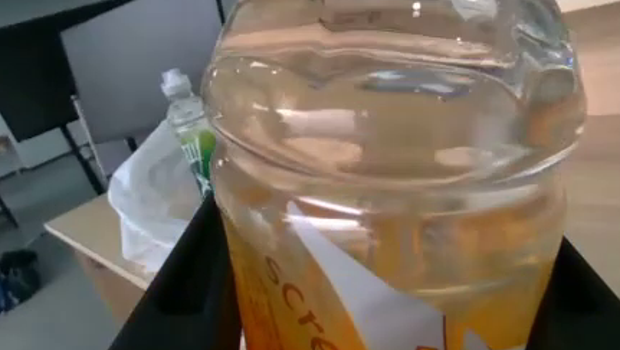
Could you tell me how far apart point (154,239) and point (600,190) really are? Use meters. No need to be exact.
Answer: 0.55
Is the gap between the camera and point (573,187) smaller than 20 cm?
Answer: No
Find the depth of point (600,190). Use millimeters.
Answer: 434
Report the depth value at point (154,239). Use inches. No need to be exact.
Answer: 26
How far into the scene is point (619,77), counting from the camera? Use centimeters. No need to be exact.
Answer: 55
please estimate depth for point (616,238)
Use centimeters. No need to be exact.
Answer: 37
